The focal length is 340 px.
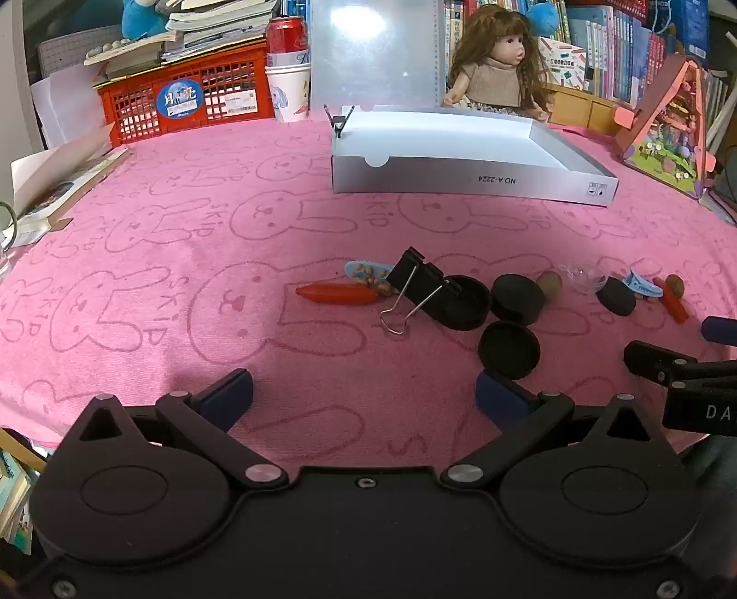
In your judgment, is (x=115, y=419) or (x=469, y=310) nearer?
(x=115, y=419)

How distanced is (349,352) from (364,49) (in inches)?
20.05

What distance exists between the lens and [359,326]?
0.591 ft

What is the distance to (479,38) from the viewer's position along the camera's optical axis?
0.406 m

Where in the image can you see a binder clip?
[422, 284]

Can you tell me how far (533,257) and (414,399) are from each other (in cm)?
14.4

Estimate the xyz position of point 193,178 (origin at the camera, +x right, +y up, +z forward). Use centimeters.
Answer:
(-19.3, 12.5, 33.5)

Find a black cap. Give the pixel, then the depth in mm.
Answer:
(508, 349), 163 mm

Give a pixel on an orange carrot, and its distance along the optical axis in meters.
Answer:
(339, 293), 0.188 meters

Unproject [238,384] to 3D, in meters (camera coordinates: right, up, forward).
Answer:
(-0.052, -0.038, 0.129)

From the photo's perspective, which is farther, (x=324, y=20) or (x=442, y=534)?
(x=324, y=20)

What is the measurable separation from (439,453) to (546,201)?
26.7 cm

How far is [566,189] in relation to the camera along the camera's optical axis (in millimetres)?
284

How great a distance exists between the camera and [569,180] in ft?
0.910

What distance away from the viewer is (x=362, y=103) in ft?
1.617

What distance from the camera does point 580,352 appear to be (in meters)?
0.164

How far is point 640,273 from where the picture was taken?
21.9 centimetres

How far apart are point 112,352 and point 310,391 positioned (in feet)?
0.411

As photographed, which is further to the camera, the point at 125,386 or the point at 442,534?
the point at 125,386

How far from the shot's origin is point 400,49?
0.456 meters
